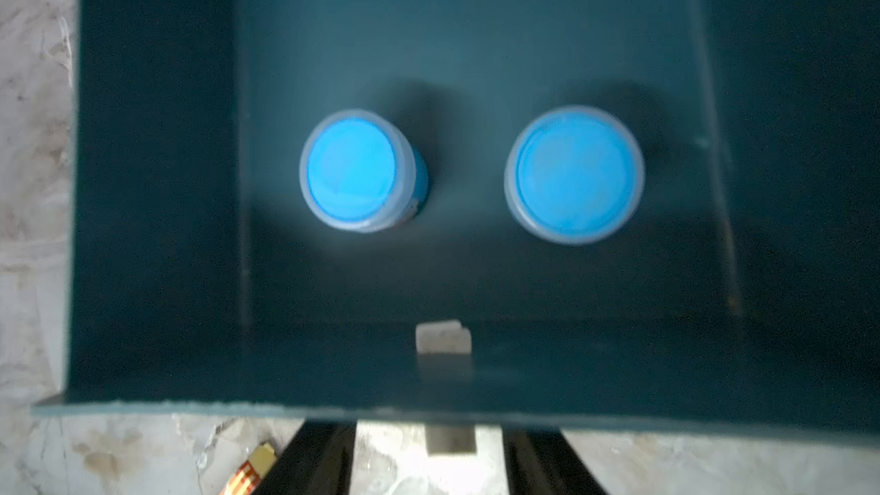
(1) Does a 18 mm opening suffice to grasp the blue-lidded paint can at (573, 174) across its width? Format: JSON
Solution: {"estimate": false}
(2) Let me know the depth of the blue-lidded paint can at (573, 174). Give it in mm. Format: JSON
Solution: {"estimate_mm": 86}
